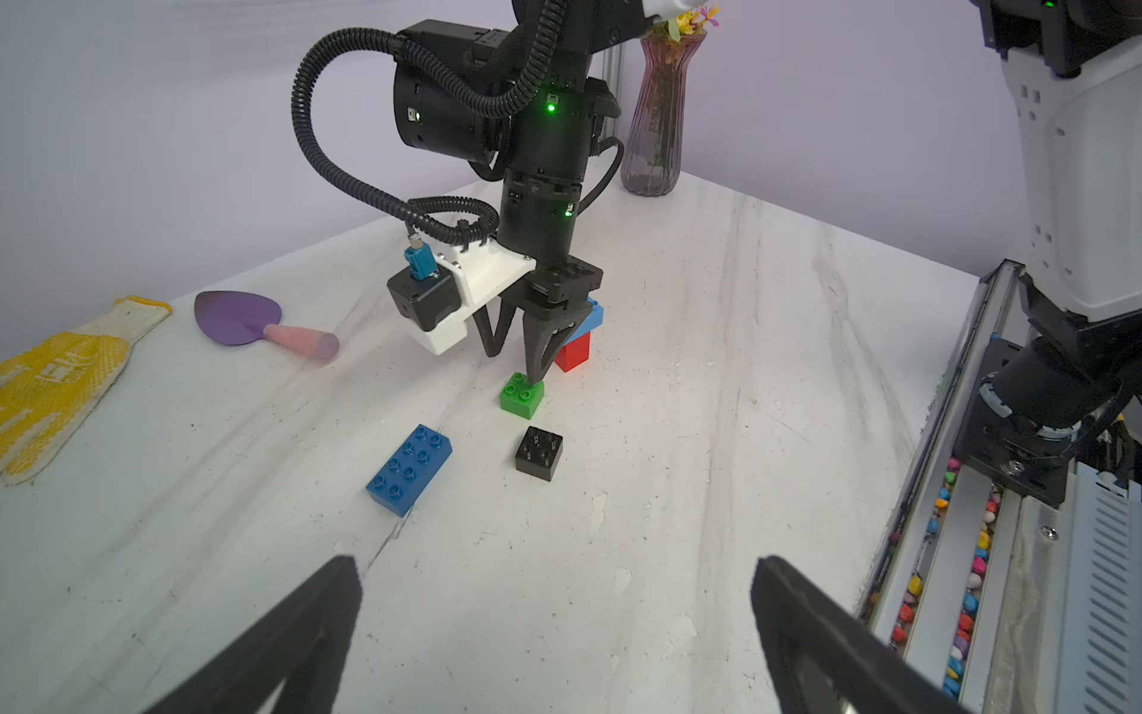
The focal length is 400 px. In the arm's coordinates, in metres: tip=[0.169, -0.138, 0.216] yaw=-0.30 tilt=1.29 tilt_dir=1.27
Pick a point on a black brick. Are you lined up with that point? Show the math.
Black brick: pixel (540, 452)
Going straight down, the gripper lands: below the picture
Error right in the picture ≈ -0.021 m
Error up in the picture ≈ 0.158 m
Picture right, in the arm's axes = (cos(yaw), sin(yaw)) = (cos(-0.30), sin(-0.30)) = (0.955, -0.296)
Picture up, in the arm's axes = (-sin(yaw), cos(yaw)) = (0.296, 0.955)
Move = error right × picture right + error up × picture up = -0.021 × (0.955, -0.296) + 0.158 × (0.296, 0.955) = (0.027, 0.157) m
New position = tip + move = (0.169, -0.138) + (0.027, 0.157) = (0.196, 0.019) m
Distance to move = √(0.027² + 0.157²) = 0.159 m
Lined up (within 0.02 m)? 0.159 ≥ 0.02, so no
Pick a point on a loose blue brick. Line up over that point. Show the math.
Loose blue brick: pixel (410, 469)
Going straight down, the gripper lands: below the picture
Error right in the picture ≈ -0.124 m
Error up in the picture ≈ 0.142 m
Picture right, in the arm's axes = (cos(yaw), sin(yaw)) = (cos(-0.30), sin(-0.30)) = (0.955, -0.296)
Picture up, in the arm's axes = (-sin(yaw), cos(yaw)) = (0.296, 0.955)
Move = error right × picture right + error up × picture up = -0.124 × (0.955, -0.296) + 0.142 × (0.296, 0.955) = (-0.076, 0.172) m
New position = tip + move = (0.169, -0.138) + (-0.076, 0.172) = (0.093, 0.034) m
Distance to move = √((-0.076)² + 0.172²) = 0.188 m
Lined up before moving (within 0.02 m)? 0.188 ≥ 0.02, so no
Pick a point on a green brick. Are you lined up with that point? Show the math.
Green brick: pixel (523, 395)
Going straight down, the gripper lands: below the picture
Error right in the picture ≈ -0.038 m
Error up in the picture ≈ 0.215 m
Picture right, in the arm's axes = (cos(yaw), sin(yaw)) = (cos(-0.30), sin(-0.30)) = (0.955, -0.296)
Picture up, in the arm's axes = (-sin(yaw), cos(yaw)) = (0.296, 0.955)
Move = error right × picture right + error up × picture up = -0.038 × (0.955, -0.296) + 0.215 × (0.296, 0.955) = (0.027, 0.217) m
New position = tip + move = (0.169, -0.138) + (0.027, 0.217) = (0.196, 0.079) m
Distance to move = √(0.027² + 0.217²) = 0.219 m
Lined up (within 0.02 m)? 0.219 ≥ 0.02, so no
